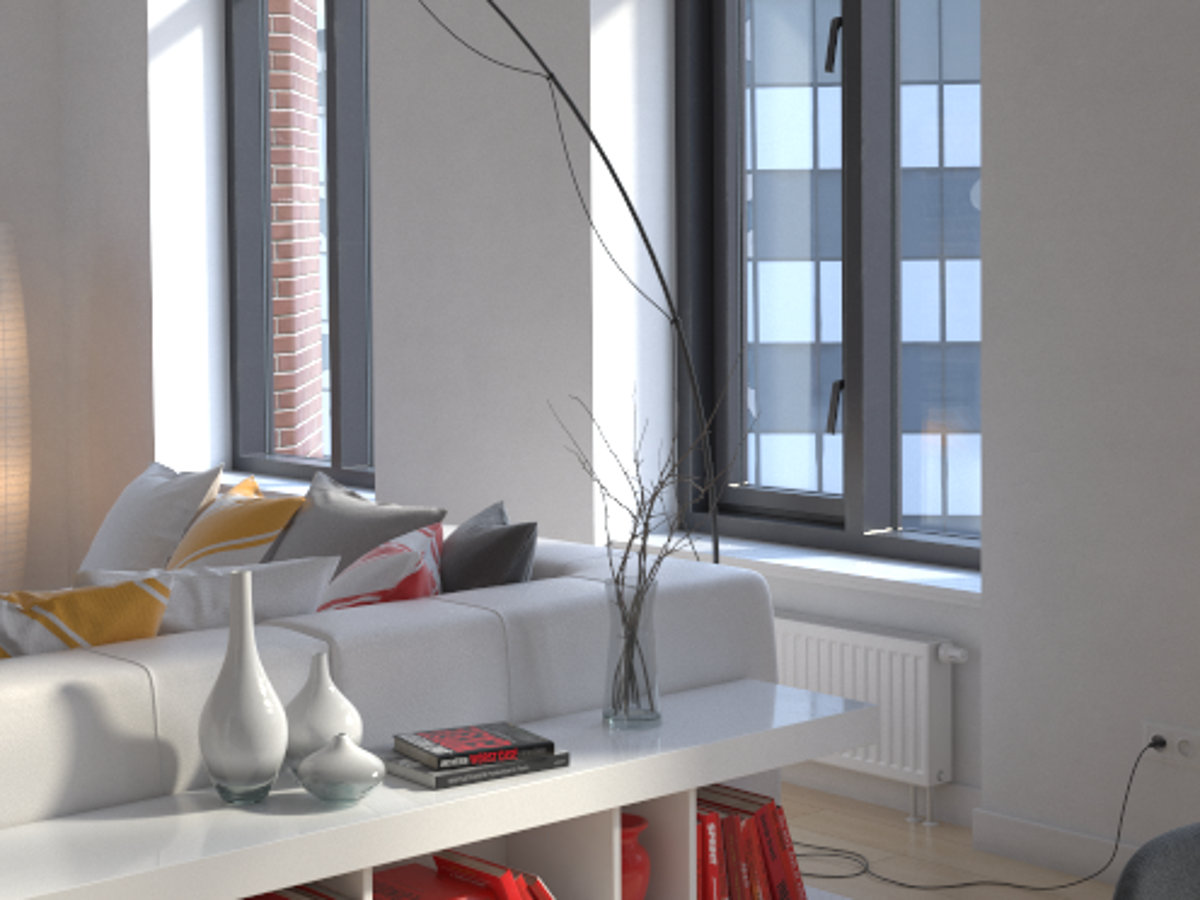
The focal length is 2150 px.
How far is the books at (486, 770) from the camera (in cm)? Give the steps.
Edges: (383, 767), (566, 765)
Real size: about 33.7 cm
Apparent size = sqrt((566 - 383)^2 + (767 - 765)^2) = 183 px
Depth = focal length * real size / apparent size = 2150 * 33.7 / 183 = 395.9 cm
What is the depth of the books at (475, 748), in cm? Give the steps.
Edges: (398, 754), (545, 737)
Real size: about 27.1 cm
Apparent size = sqrt((545 - 398)^2 + (754 - 737)^2) = 148 px
Depth = focal length * real size / apparent size = 2150 * 27.1 / 148 = 393.7 cm
